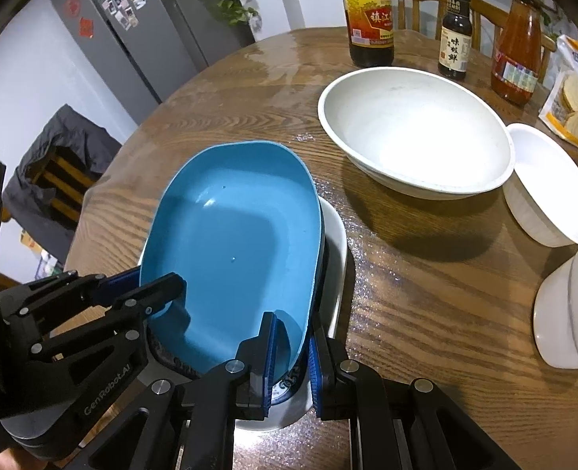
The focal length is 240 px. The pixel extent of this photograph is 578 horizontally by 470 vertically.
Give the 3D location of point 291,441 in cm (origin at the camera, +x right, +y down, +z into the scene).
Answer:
(0.1, 12.2, 10.6)

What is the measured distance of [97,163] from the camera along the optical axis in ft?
2.128

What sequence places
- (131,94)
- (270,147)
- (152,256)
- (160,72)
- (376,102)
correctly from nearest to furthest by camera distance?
(270,147) → (152,256) → (376,102) → (160,72) → (131,94)

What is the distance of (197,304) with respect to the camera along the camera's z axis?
0.142m

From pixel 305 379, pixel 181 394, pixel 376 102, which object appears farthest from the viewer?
pixel 376 102

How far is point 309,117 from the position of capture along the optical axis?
0.232 metres

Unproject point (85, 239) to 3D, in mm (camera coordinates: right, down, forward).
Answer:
(-269, -1, 241)

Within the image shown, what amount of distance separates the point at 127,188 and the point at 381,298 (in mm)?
306

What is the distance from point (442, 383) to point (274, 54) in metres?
0.501

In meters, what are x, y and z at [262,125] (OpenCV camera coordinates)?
(-0.028, -0.119, 0.243)

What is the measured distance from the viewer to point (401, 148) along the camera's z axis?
0.585 ft

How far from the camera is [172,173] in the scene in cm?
24.1

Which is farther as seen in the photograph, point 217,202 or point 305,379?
point 217,202

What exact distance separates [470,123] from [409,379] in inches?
7.50

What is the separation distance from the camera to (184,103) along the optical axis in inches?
13.03

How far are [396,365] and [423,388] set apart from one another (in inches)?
2.62

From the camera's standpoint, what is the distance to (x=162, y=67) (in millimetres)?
883

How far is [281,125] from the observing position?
9.25 inches

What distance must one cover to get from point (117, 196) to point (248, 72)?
274mm

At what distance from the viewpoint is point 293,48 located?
0.355 metres

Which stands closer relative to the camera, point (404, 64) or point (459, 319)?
point (459, 319)

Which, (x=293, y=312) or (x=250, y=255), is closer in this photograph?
(x=293, y=312)

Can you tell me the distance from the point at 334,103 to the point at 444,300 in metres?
0.154
